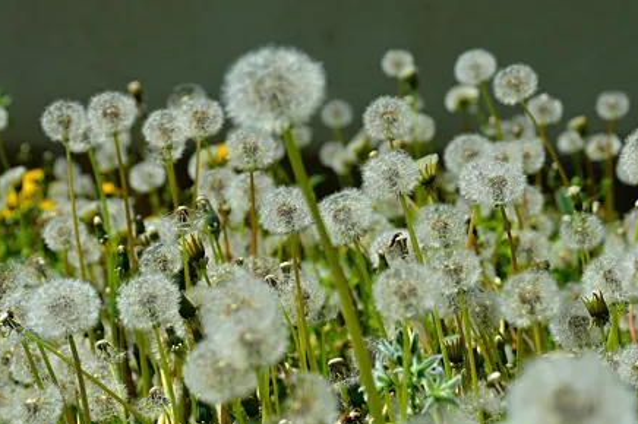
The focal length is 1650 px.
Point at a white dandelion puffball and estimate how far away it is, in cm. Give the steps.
Location: (274, 89)
Edges: (224, 98), (325, 78)
Size in the image = √((325 − 224)² + (98 − 78)²) = 103 px
Physical size ≈ 4.4 cm
Depth = focal length × physical size / size in the image = 1650 × 4.4 / 103 = 70.5 cm
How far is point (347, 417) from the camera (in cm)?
89.7
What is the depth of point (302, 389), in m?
0.689
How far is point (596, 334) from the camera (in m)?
0.943
